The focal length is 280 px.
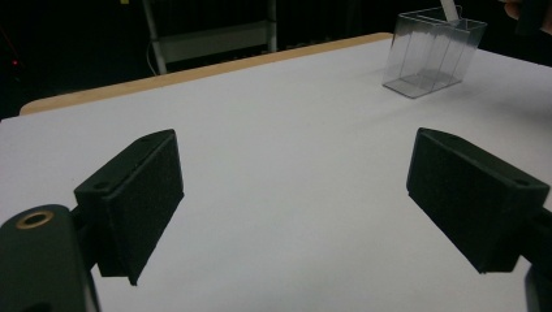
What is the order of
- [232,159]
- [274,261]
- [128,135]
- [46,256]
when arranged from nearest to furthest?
[46,256] → [274,261] → [232,159] → [128,135]

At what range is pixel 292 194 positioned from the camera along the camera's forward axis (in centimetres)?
26.1

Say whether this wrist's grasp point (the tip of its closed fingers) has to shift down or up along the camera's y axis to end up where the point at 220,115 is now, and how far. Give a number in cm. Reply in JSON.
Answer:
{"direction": "up", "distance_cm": 5.0}

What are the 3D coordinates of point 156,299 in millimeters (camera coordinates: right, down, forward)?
(-79, 95, 186)

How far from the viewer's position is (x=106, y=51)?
5.511 ft

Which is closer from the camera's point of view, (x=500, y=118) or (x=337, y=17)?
(x=500, y=118)

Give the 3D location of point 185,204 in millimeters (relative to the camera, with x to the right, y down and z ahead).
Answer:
(-81, 43, 252)

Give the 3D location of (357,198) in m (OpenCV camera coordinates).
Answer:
(0.074, 0.038, 0.256)

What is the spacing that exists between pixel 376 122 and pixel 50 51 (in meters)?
2.012

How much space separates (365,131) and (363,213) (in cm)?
13.1

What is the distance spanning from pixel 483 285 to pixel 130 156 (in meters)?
0.232

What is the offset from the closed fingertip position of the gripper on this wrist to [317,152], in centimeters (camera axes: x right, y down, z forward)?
(4.0, 0.1, 20.2)

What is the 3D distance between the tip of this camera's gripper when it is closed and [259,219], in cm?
14.5

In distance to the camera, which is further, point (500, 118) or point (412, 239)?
point (500, 118)

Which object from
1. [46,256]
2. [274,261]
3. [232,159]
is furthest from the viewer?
[232,159]

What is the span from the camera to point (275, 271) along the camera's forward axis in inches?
7.94

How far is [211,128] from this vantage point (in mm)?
351

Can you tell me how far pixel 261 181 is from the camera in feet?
0.902

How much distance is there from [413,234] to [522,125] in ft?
0.837

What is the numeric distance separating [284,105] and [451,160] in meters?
0.321

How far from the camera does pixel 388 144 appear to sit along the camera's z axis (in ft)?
1.050

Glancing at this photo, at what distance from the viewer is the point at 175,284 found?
19.5 cm

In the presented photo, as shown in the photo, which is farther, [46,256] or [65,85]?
[65,85]

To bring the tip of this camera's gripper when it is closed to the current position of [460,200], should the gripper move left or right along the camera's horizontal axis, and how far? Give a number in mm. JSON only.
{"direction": "right", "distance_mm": 49}

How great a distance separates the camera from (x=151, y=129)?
34.9cm

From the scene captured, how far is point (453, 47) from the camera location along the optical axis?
38.5 cm

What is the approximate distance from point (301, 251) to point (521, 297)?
0.481 feet
